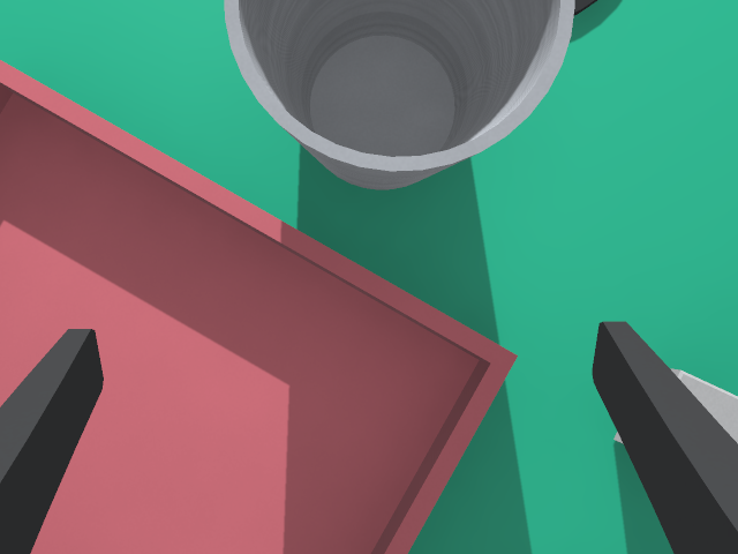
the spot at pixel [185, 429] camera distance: 240 mm
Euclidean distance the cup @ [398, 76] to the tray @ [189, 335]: 103 mm
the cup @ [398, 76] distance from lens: 247 mm
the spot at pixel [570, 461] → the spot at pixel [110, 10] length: 202 mm
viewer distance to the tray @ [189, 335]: 242 mm
